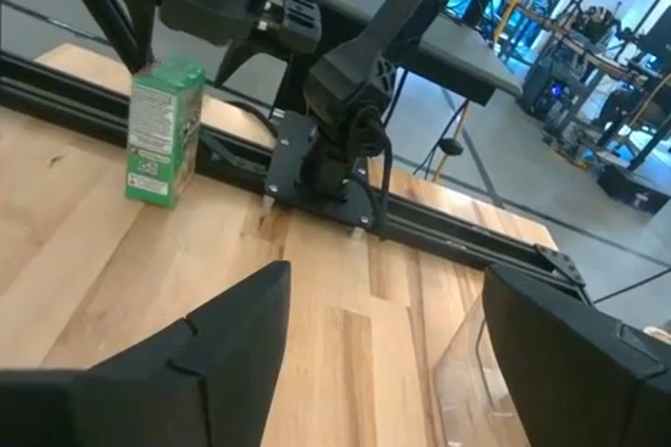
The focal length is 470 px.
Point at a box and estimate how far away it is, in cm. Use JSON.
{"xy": [170, 84], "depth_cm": 37.7}
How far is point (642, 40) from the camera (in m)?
4.119
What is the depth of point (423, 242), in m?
0.561
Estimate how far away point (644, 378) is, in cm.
5.7
